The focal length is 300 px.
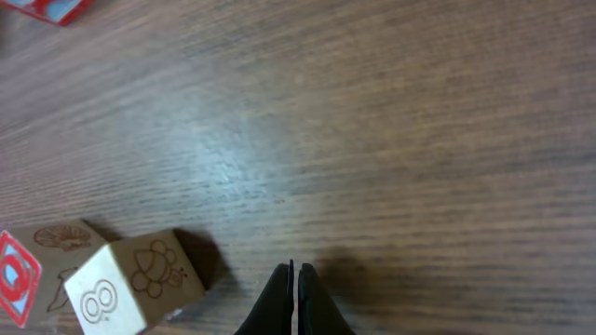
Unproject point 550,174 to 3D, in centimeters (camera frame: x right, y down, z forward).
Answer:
(6.8, 0.2, 8.0)

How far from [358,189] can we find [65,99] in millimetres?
157

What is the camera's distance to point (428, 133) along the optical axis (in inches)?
3.59

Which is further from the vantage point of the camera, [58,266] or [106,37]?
[106,37]

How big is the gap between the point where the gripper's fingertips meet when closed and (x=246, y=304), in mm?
32

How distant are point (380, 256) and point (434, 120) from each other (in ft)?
0.149

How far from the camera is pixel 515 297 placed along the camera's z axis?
0.270 ft

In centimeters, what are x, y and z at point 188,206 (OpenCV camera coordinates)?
(-4.4, 1.6, 12.5)

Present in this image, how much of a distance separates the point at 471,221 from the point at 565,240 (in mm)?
22

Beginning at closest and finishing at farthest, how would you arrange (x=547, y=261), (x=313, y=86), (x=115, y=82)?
(x=547, y=261) → (x=313, y=86) → (x=115, y=82)

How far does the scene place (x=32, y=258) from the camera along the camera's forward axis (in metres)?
0.115

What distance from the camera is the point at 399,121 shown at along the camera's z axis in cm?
9.5

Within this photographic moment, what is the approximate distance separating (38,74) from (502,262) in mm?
228

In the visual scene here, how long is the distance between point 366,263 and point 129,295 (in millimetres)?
77

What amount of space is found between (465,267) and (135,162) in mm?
135

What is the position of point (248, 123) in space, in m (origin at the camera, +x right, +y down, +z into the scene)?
(-0.018, -0.016, 0.115)

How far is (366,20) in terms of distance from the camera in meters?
0.099

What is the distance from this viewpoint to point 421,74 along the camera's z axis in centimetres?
9.2

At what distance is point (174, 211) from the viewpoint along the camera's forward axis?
0.418ft

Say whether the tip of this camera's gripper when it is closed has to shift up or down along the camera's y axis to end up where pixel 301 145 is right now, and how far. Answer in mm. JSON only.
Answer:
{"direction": "up", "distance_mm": 42}

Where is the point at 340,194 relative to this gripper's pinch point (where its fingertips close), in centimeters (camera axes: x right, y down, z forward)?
(1.5, -2.6, 0.7)

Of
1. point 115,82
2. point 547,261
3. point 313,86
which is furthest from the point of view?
point 115,82

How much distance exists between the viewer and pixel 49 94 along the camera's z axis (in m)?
0.161

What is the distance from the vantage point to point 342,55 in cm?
10.2

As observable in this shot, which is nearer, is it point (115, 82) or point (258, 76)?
point (258, 76)

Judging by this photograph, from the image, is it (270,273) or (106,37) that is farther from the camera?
(106,37)

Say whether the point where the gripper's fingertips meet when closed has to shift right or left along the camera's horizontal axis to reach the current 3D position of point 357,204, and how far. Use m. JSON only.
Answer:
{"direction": "right", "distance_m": 0.020}
